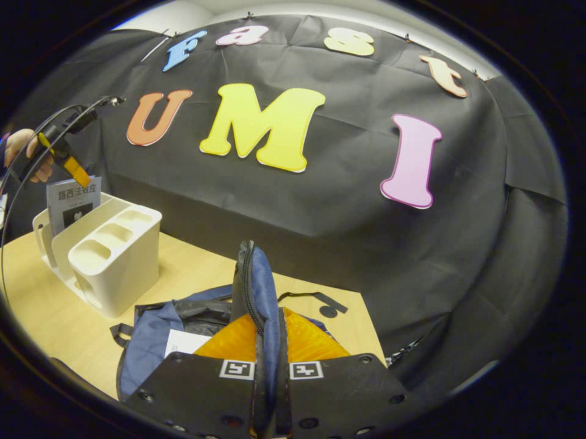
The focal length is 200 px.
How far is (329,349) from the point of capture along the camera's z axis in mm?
76

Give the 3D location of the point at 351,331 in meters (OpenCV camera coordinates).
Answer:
(0.166, 0.341, 0.425)

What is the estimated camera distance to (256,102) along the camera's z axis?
0.495 meters

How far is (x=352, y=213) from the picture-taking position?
50.8 centimetres

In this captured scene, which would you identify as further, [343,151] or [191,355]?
[343,151]

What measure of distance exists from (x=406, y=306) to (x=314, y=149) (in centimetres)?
67.8

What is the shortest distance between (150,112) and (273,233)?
0.766 m

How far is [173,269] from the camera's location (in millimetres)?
451

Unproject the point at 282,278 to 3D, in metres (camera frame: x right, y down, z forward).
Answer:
(-0.033, 0.219, 0.608)

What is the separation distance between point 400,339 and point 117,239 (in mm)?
1040

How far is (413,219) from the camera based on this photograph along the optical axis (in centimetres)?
48.4

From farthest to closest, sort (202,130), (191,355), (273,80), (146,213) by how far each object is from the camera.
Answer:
(202,130) → (273,80) → (146,213) → (191,355)

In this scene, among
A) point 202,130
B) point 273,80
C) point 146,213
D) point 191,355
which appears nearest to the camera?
point 191,355

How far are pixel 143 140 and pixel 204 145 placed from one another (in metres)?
0.331

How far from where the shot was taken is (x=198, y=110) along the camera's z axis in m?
0.515

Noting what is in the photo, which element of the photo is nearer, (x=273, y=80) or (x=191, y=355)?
(x=191, y=355)

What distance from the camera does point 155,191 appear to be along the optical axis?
1.928 ft

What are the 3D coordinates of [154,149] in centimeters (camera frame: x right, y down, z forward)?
(-51.8, -31.4, 55.5)

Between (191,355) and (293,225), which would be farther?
(293,225)

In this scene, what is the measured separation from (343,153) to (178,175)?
53.6cm

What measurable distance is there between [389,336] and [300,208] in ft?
2.281

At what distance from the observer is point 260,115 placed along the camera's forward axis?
1.653 ft

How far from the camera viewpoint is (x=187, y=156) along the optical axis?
0.556 meters
